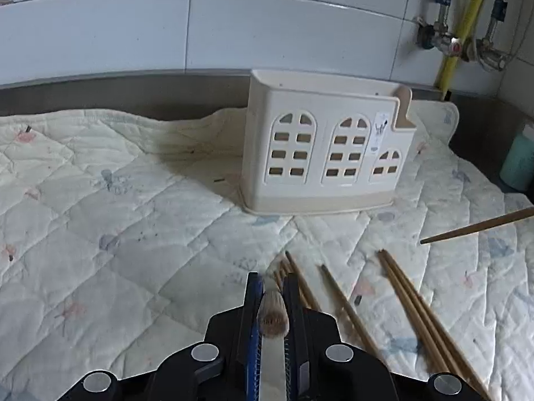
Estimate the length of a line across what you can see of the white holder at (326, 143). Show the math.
Physical size ~ 15.7 cm
Opposite edges: (323, 212), (335, 75)
Size in pixels = sqrt((335 - 323)**2 + (212 - 75)**2) = 138 px
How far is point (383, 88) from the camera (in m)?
0.400
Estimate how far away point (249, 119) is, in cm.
34.9
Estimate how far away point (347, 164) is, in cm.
37.1
